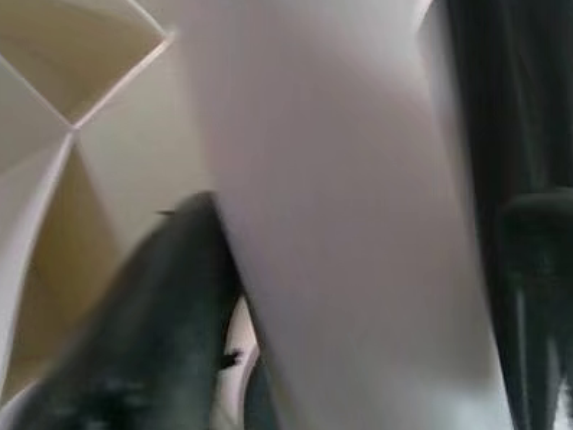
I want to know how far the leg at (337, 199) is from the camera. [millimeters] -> ~75 millimeters.
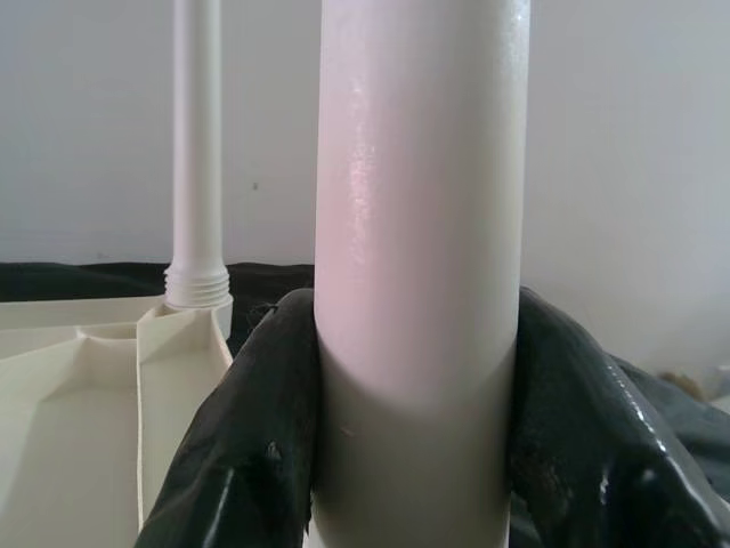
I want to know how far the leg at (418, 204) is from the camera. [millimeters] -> ~64 millimeters.
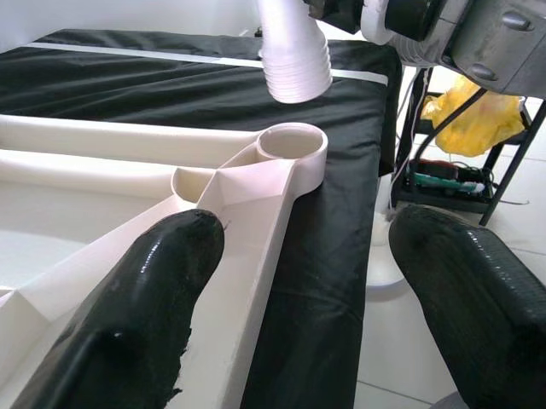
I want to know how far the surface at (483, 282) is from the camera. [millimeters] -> ~64 millimeters.
